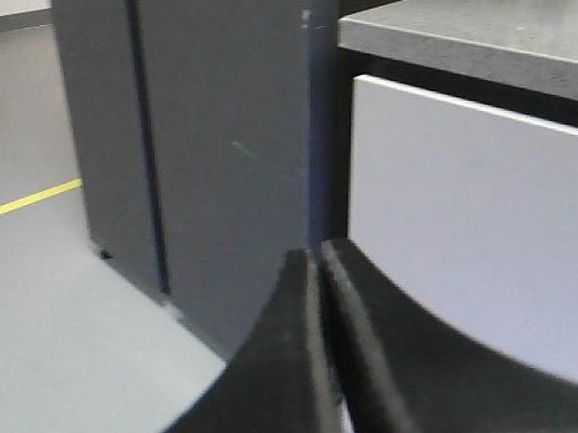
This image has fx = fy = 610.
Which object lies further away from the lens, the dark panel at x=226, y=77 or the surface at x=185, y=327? the surface at x=185, y=327
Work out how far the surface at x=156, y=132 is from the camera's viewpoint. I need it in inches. roughly 49.9 inches
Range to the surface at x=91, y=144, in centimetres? roughly 152.4 centimetres
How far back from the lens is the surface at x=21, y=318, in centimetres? roughly 153.7 centimetres
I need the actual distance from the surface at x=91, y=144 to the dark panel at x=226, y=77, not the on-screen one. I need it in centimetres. roughly 63.5 centimetres
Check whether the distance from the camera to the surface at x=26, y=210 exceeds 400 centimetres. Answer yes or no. no
